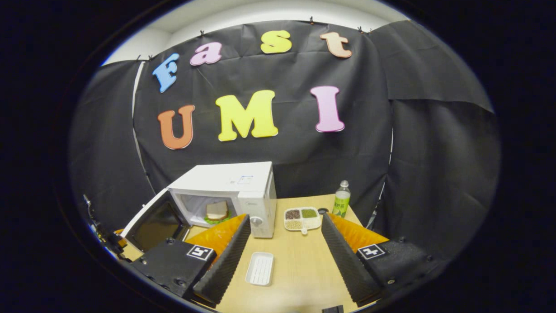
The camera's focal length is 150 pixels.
What is the Euclidean distance between pixel x=185, y=120 and pixel x=297, y=130? Report lengths in metres. A rough figure will do.
approximately 0.73 m
How far is pixel x=246, y=139 from where the picture was taken? Report lengths in metres. A rough figure will do.
approximately 0.83 m
What's the depth to pixel x=213, y=84? Report lengths in metres. A rough figure will do.
approximately 0.72 m
